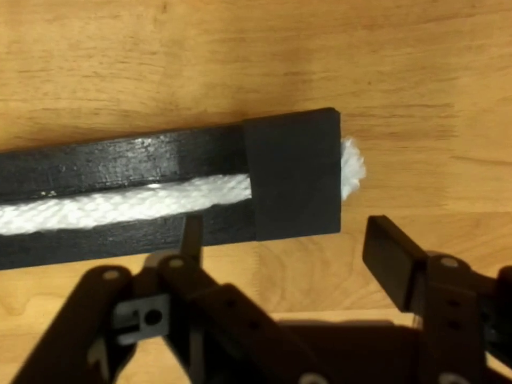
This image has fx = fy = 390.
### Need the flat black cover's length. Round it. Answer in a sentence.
It's 3 inches long.

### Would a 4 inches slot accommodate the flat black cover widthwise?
yes

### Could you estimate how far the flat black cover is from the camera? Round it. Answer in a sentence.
I'd say 8 inches.

